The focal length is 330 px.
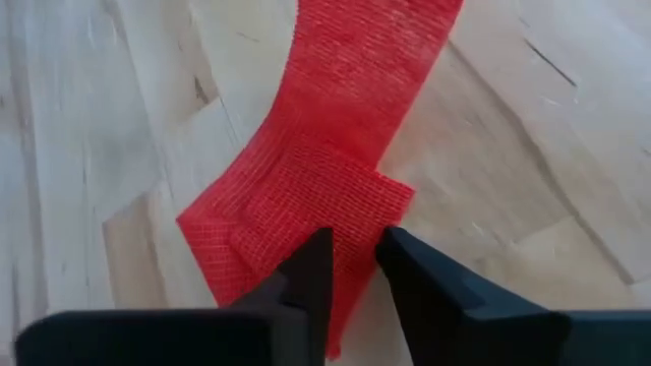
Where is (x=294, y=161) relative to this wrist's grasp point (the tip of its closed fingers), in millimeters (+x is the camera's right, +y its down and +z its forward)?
(-24, -27, 9)

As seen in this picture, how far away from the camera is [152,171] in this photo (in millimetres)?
155

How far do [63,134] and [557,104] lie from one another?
0.807ft

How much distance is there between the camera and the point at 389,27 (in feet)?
0.364

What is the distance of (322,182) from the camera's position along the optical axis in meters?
0.112

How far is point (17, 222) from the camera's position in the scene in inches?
7.49

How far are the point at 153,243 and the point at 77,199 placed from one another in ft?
0.215

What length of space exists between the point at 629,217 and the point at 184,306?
14.9 centimetres

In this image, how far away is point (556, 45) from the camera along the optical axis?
3.90 inches

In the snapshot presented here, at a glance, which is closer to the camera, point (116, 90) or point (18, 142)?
point (116, 90)

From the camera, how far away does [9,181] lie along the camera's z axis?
0.204 metres

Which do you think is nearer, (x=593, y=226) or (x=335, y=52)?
(x=593, y=226)

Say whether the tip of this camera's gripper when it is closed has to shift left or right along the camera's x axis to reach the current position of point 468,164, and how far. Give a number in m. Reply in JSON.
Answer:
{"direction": "right", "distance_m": 0.032}

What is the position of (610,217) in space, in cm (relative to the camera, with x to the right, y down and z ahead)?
(7.3, 0.9, 8.5)

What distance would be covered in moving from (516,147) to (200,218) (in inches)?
4.45

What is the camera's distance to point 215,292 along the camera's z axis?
0.389 feet

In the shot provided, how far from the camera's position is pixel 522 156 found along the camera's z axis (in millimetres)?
96

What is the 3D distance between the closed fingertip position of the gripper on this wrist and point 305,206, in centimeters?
2.2

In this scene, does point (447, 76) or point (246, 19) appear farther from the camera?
point (246, 19)

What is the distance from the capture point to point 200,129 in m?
0.149

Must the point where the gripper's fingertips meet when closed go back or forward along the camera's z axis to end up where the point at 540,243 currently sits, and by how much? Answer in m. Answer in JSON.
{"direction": "back", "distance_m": 0.020}

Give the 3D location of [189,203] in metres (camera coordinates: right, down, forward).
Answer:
(-0.061, 0.008, 0.141)

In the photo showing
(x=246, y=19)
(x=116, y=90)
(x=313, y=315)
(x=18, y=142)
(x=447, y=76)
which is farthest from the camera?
(x=18, y=142)

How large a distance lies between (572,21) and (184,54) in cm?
16.3

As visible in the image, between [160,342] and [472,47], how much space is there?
0.117m

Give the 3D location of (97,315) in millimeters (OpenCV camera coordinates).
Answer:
(-26, 14, 35)

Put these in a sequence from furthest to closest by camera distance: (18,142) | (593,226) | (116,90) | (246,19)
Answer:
(18,142)
(116,90)
(246,19)
(593,226)
